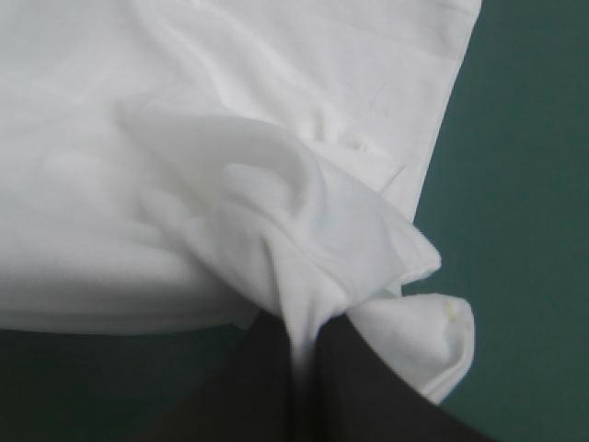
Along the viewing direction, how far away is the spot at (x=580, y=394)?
Somewhere near 26.3 centimetres.
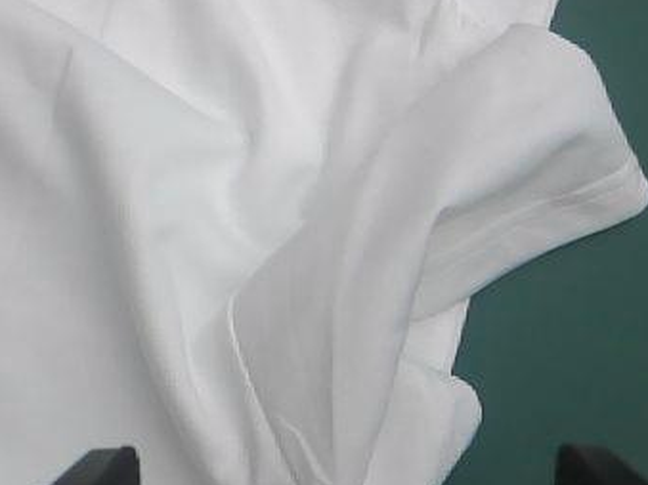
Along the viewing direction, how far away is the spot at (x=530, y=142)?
Somewhere near 29.7 centimetres.
